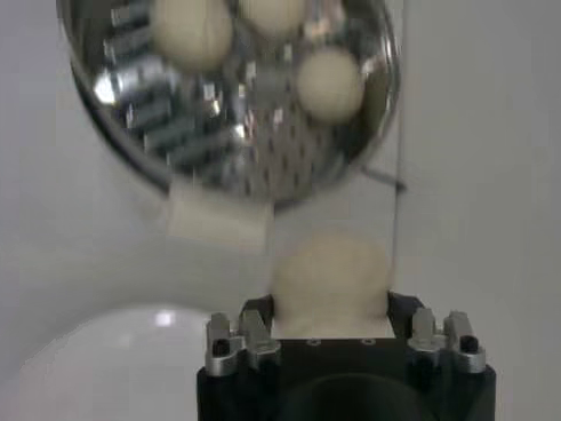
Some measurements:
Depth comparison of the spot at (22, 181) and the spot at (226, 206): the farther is the spot at (22, 181).
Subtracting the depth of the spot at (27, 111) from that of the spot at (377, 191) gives 14.2 cm.
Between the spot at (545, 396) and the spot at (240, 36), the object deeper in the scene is the spot at (545, 396).
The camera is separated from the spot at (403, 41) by 66.3 cm.
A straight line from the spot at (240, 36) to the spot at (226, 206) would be 19.4 cm long.
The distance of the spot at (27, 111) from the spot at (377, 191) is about 47.6 cm.
